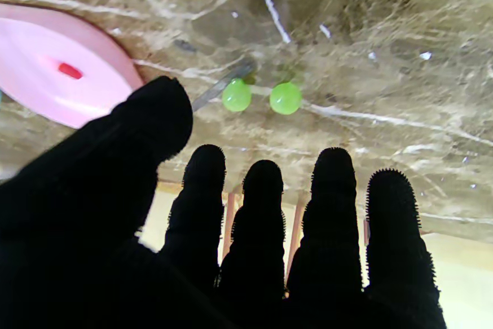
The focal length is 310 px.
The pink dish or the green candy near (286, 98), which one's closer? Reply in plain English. That's the green candy.
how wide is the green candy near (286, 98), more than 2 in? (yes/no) No
